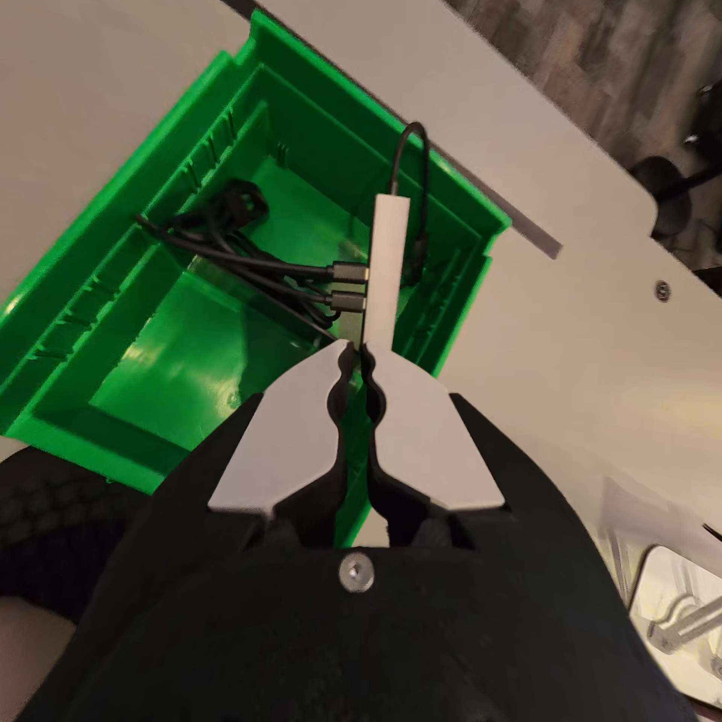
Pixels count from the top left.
Query: Quick one: the spot at <647, 300> nearer the lens than the spot at <290, 188>? Answer yes or no.
Result: no
Query: Quick one: the spot at <611, 248> nearer the lens than the spot at <210, 401>? Answer yes or no.
Result: no
Query: Quick one: the spot at <379, 328> nearer the lens than the spot at <15, 219>? Answer yes or no.
Result: yes
